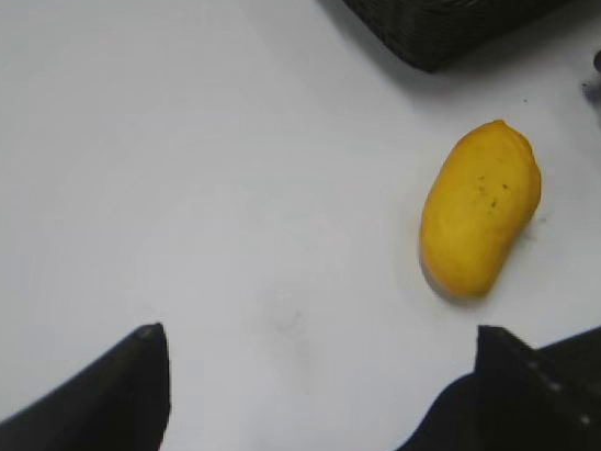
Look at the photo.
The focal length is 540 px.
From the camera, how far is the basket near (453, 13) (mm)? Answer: 354 millimeters
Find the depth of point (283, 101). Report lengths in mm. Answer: 407 millimeters
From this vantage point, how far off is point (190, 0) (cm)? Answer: 45.5 centimeters
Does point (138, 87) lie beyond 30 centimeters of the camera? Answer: yes
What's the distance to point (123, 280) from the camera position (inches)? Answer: 13.6 inches
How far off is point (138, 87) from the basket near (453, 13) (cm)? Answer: 23.4 centimeters
